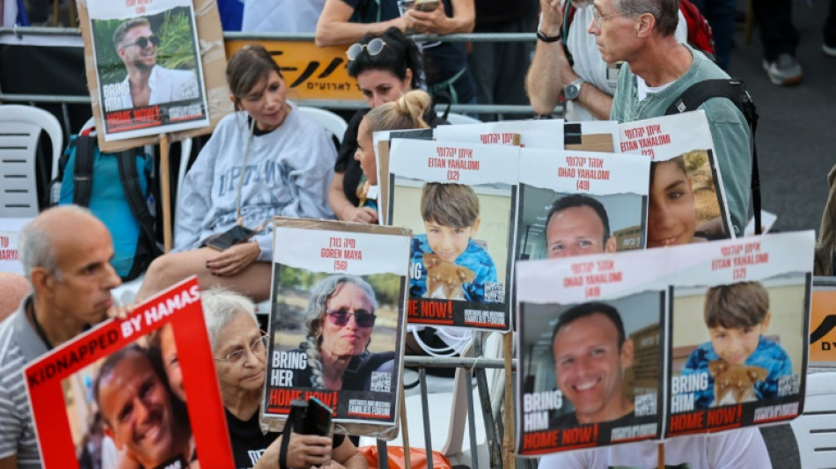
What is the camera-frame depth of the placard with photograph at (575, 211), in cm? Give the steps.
Edge pixels: (518, 205), (647, 205)
True size across the view ≈ 34.2 cm
Size in pixels = 647 − 518 = 129 px
Focal length ≈ 2370 px
Depth = focal length × true size / size in pixels = 2370 × 34.2 / 129 = 628.3 cm
